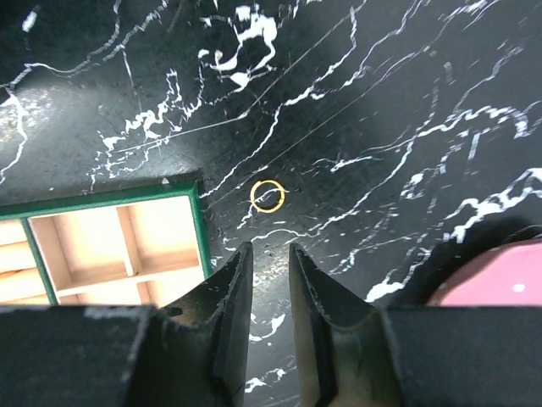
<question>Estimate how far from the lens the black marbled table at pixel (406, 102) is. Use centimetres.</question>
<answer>21 centimetres</answer>
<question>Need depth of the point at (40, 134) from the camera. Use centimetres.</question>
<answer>18 centimetres</answer>
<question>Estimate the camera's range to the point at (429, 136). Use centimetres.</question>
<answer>22 centimetres</answer>
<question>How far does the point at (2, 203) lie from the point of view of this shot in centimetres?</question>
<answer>19 centimetres</answer>
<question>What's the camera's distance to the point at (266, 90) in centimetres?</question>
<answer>19 centimetres</answer>
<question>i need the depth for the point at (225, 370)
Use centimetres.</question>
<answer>8 centimetres</answer>
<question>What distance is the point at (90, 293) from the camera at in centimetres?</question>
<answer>20 centimetres</answer>
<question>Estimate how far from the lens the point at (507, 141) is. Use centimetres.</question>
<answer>23 centimetres</answer>
